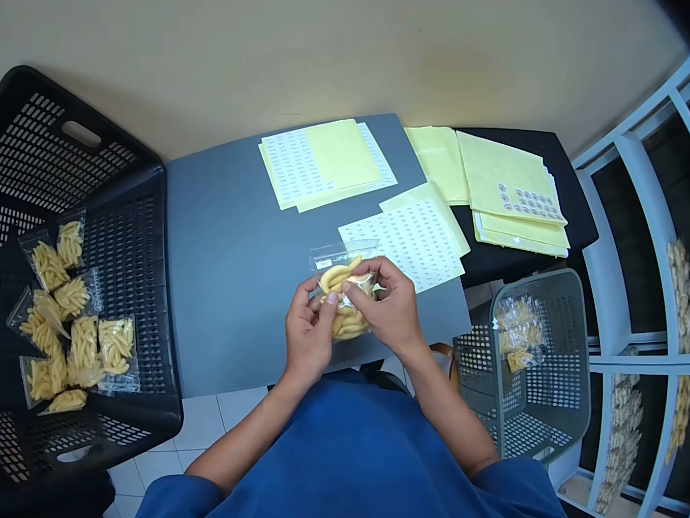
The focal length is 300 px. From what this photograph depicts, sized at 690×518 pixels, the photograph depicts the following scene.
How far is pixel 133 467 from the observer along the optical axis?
95.8 cm

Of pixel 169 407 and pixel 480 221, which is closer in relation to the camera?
pixel 169 407

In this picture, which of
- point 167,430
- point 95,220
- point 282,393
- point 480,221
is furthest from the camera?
point 480,221

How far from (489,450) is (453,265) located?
0.340 meters

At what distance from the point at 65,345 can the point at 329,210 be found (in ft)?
2.077

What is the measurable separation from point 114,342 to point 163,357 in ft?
0.345

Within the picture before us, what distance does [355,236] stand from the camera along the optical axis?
556mm

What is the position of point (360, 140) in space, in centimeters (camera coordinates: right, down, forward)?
(3.9, -24.8, 60.3)

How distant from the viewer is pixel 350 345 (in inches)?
19.99

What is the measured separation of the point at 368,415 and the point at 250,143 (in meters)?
0.547

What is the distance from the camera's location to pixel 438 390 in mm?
351

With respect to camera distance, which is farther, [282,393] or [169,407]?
[169,407]

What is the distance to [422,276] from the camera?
55.3 centimetres

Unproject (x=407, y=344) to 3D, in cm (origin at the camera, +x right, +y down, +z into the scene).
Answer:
(8.0, 10.3, 36.0)

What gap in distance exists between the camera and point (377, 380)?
1.767ft

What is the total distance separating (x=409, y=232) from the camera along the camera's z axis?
1.862ft

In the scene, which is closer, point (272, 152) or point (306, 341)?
point (306, 341)

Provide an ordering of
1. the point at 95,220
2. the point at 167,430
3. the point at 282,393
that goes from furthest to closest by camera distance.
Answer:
the point at 95,220, the point at 167,430, the point at 282,393

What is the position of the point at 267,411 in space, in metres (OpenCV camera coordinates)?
(-0.093, 0.191, 0.337)

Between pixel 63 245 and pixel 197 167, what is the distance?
1.181 feet

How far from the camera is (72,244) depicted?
45.9 centimetres

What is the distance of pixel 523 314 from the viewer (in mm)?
934

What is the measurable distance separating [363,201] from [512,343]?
2.508ft
